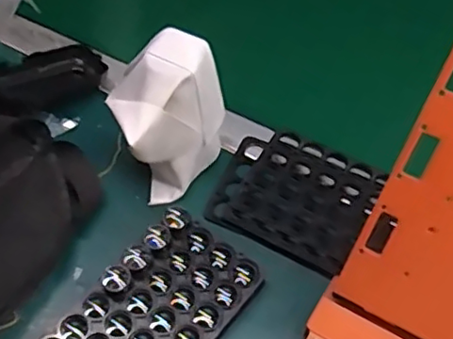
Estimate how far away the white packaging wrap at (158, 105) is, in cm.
51.9
